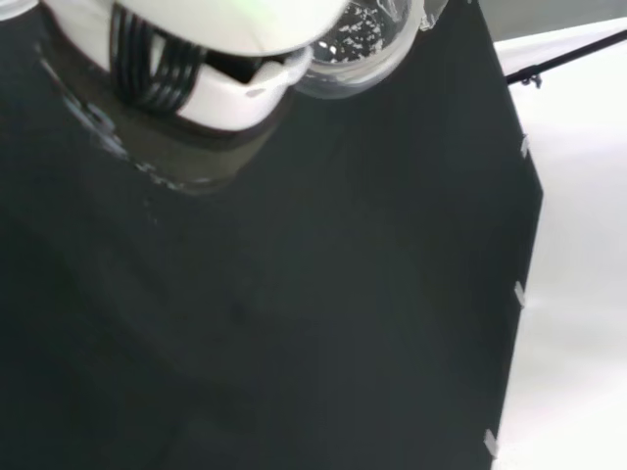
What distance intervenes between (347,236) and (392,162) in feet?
0.42

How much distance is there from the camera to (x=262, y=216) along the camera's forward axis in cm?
45.5

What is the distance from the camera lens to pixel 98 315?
13.20 inches

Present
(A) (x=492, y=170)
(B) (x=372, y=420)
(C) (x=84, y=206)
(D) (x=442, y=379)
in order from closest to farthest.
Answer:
(C) (x=84, y=206) < (B) (x=372, y=420) < (D) (x=442, y=379) < (A) (x=492, y=170)

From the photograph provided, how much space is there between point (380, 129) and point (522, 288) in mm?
453

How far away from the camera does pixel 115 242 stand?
1.141 feet

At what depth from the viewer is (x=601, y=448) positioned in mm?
739

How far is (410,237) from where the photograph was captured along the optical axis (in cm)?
65.1

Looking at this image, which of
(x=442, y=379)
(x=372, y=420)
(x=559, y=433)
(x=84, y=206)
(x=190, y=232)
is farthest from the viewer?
(x=559, y=433)

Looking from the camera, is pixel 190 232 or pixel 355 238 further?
pixel 355 238

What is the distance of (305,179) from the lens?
503mm

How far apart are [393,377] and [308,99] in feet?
0.93

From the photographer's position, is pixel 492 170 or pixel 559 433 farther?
pixel 492 170

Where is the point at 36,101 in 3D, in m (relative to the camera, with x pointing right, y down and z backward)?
(-0.147, -0.071, -0.318)

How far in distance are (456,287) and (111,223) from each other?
0.49 metres

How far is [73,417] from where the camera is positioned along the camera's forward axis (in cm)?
31.8

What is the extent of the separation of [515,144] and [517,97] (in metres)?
0.32

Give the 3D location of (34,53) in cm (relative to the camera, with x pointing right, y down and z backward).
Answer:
(-14.9, -9.7, -31.9)

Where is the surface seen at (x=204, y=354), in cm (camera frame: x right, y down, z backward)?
(-7.4, 7.9, -39.5)

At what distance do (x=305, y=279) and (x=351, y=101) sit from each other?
191 millimetres

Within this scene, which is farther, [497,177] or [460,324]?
[497,177]

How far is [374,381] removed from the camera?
56.6 cm

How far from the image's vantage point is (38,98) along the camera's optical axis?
1.044ft
